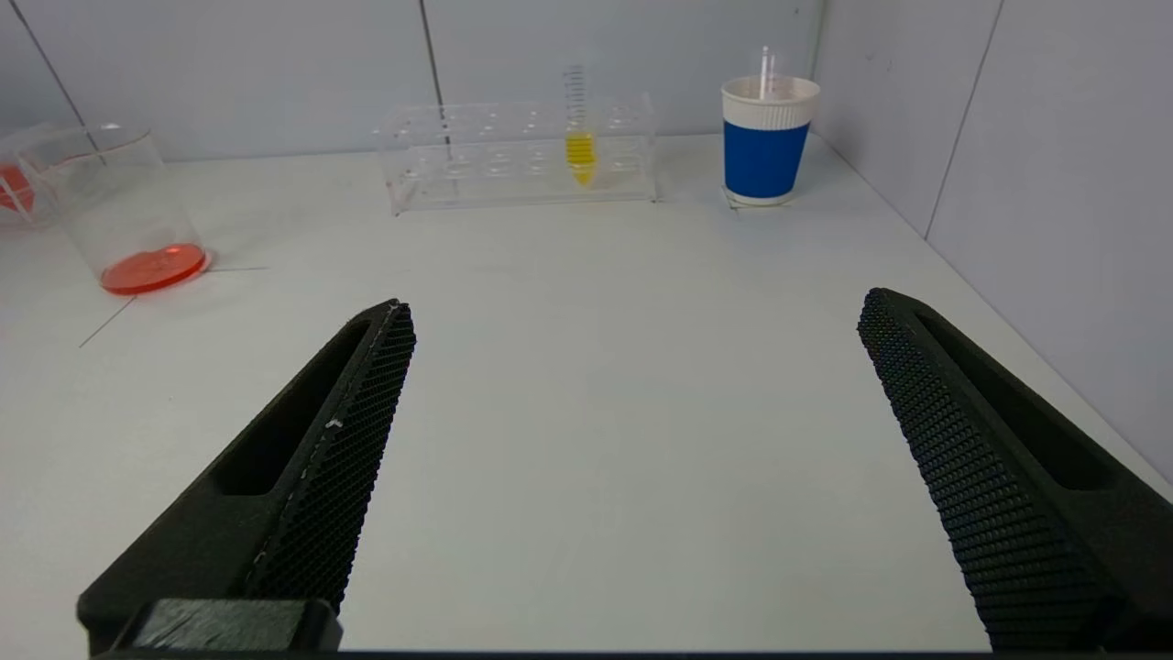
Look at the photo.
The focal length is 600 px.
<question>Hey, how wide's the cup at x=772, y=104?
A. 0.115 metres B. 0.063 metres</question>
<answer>B</answer>
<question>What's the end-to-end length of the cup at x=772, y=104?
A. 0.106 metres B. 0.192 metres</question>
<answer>A</answer>
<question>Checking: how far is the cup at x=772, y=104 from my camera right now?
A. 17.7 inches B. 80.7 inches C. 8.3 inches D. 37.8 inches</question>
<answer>A</answer>
